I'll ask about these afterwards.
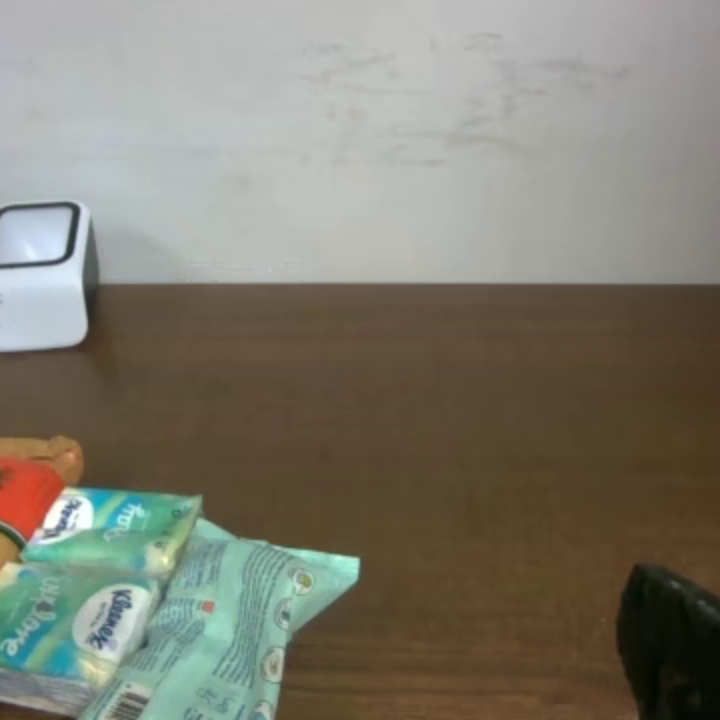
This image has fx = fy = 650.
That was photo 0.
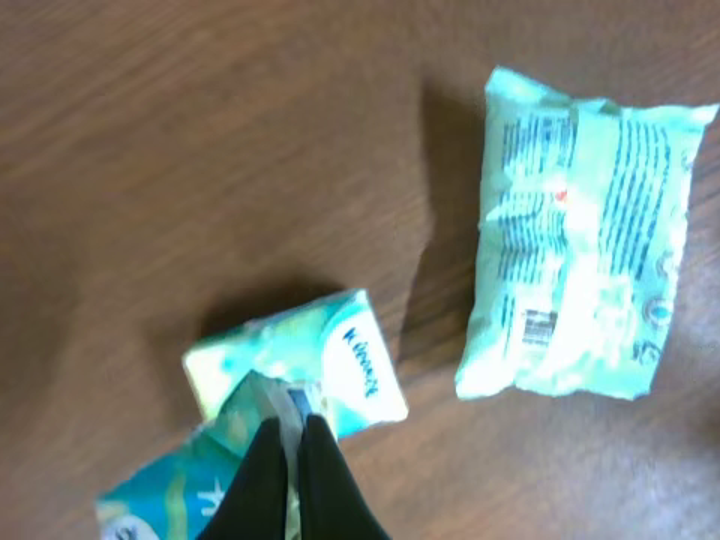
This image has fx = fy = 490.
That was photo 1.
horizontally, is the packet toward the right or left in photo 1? right
